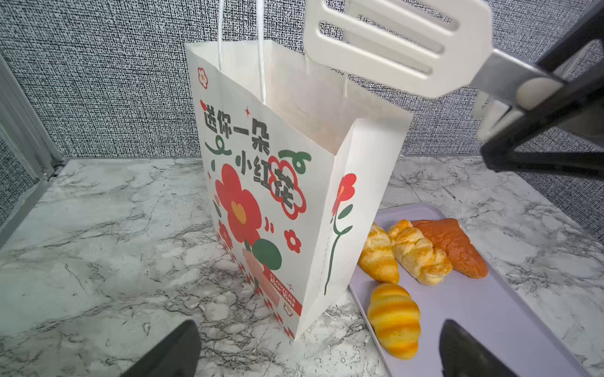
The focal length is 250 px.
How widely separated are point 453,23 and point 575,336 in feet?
1.696

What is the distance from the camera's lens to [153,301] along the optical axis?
33.4cm

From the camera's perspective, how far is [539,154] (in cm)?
12.3

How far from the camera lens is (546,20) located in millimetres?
556

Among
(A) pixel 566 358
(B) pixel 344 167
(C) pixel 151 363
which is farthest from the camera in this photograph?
(A) pixel 566 358

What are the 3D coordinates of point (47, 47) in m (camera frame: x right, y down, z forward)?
(-0.417, -0.217, 0.438)

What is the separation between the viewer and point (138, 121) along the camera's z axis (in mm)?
532

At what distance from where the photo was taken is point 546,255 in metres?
0.464

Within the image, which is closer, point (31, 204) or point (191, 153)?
point (31, 204)

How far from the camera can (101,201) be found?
44.6 cm

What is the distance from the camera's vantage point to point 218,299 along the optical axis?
0.342m

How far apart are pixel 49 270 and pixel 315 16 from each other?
455 millimetres

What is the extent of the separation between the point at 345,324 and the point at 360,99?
10.89 inches

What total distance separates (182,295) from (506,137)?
0.385 m

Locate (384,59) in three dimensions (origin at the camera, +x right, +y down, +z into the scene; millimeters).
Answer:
(42, -60, 122)

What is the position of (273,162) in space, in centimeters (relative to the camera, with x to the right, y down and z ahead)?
(-2.2, -1.9, 19.9)

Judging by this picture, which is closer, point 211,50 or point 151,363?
point 151,363

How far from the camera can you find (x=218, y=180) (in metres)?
0.302

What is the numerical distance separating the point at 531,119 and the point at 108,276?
18.57 inches

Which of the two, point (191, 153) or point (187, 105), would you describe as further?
point (191, 153)

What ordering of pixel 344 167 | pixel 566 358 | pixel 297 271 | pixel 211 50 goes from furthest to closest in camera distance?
pixel 566 358
pixel 211 50
pixel 297 271
pixel 344 167

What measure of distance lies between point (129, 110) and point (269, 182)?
0.461 m

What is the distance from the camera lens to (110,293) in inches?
13.23
